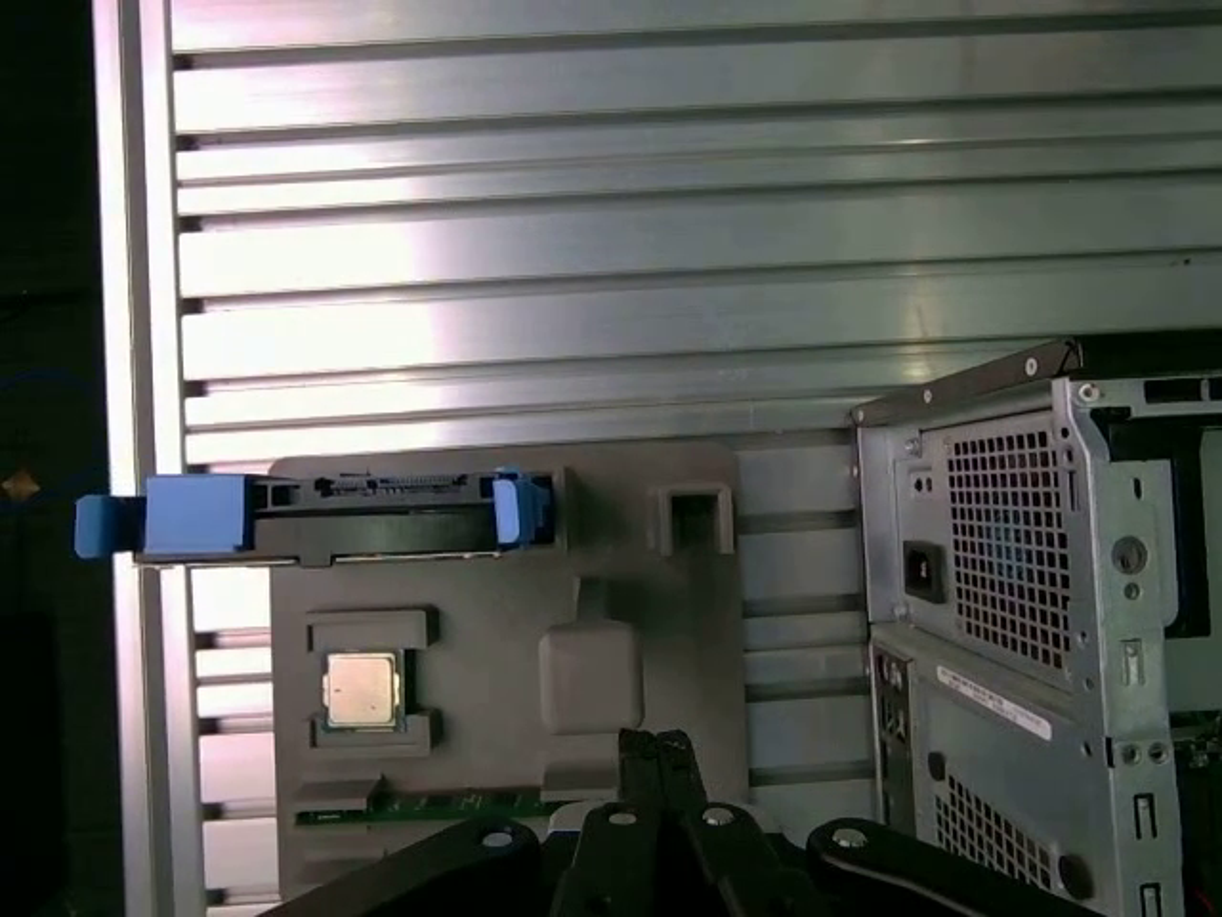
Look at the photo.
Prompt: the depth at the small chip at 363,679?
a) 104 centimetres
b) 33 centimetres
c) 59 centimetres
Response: b) 33 centimetres

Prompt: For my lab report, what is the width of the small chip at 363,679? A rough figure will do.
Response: 3 centimetres

